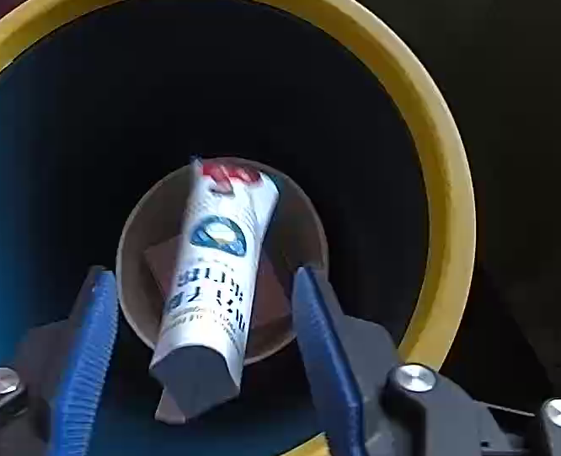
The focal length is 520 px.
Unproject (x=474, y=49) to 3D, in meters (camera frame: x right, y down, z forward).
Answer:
(0.216, -0.184, 0.513)

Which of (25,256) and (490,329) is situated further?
(490,329)

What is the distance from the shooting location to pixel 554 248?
57.2cm

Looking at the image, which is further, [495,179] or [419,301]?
[495,179]

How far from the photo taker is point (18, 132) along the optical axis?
9.16 inches

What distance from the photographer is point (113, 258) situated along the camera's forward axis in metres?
0.336

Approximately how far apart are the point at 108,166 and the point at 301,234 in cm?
12.7

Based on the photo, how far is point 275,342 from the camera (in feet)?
1.020

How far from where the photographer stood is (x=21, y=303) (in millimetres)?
247

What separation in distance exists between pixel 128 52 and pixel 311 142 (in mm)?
110

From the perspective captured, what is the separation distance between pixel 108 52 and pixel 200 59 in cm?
4.8

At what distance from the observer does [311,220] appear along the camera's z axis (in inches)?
12.91

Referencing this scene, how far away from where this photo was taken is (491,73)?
511 mm

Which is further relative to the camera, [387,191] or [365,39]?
[387,191]

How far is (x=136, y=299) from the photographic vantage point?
31.3 centimetres

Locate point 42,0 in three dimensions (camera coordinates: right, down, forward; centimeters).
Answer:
(-10.7, -10.2, 20.2)

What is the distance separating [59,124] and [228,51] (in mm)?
97
